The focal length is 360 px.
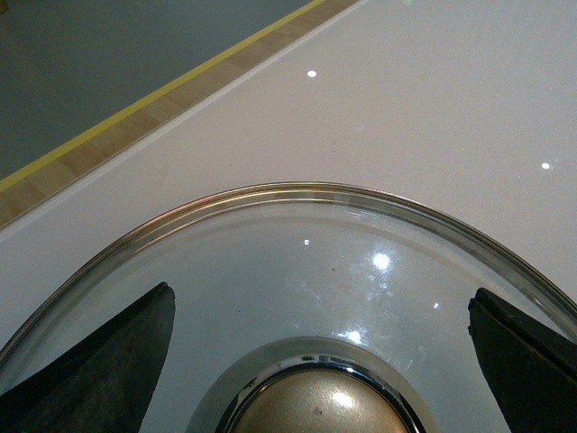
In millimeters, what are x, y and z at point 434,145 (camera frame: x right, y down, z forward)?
(92, -47, 224)

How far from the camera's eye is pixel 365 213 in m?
0.184

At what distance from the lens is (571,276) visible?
16.6cm

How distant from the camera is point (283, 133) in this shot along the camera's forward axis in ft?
0.758

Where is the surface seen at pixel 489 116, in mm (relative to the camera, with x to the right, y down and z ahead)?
(137, -70, 241)

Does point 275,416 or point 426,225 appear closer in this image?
point 275,416

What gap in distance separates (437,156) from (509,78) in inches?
4.46

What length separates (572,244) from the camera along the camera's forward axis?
0.177 metres

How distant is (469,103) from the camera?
25.0 cm

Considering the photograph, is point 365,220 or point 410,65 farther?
point 410,65

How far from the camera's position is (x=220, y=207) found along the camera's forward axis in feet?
0.608

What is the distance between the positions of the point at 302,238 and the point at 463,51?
0.761 feet

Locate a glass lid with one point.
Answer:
[298,257]

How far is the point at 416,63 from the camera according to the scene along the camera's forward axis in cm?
28.2

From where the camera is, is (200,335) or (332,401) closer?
(332,401)

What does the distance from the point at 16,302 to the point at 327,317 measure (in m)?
0.141

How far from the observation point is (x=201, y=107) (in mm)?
246

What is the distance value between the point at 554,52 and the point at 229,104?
0.267 meters
